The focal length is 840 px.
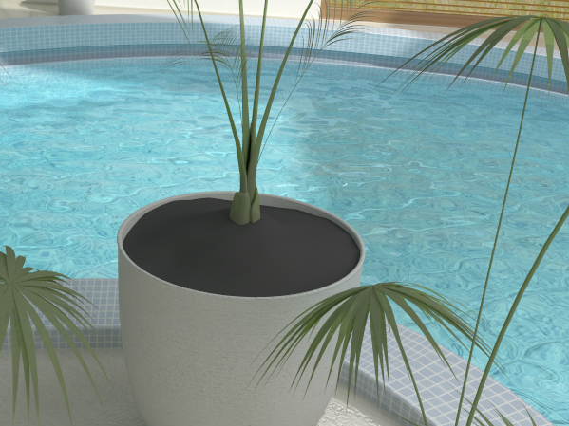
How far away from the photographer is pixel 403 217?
15.7 ft

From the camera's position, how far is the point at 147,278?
80.3 inches

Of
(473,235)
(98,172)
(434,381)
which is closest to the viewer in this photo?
(434,381)

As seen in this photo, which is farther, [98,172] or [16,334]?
[98,172]

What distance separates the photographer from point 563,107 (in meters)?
7.38

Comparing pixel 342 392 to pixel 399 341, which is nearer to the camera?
pixel 399 341

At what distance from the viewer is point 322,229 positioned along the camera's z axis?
94.6 inches

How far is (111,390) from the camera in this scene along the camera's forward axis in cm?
267

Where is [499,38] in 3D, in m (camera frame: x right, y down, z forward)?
(0.33, -0.27, 1.30)

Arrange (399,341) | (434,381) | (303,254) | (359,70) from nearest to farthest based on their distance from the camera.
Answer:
(399,341) → (303,254) → (434,381) → (359,70)

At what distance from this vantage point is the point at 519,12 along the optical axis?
49.8 ft

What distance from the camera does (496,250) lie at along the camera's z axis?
4.49 meters

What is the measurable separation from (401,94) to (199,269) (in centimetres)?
551

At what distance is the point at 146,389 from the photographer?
2.20m

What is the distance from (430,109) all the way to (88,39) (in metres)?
3.05

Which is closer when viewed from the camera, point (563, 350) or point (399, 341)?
point (399, 341)

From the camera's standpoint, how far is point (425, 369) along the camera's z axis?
2780 mm

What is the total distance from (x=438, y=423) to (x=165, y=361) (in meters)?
0.90

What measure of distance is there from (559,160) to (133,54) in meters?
3.97

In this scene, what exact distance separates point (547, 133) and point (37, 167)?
3899 millimetres

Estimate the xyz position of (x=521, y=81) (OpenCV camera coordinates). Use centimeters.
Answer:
(229, -127, 804)

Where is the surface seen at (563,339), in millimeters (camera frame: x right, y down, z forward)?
(1225, 553, 3700)

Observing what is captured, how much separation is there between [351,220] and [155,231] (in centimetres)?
254
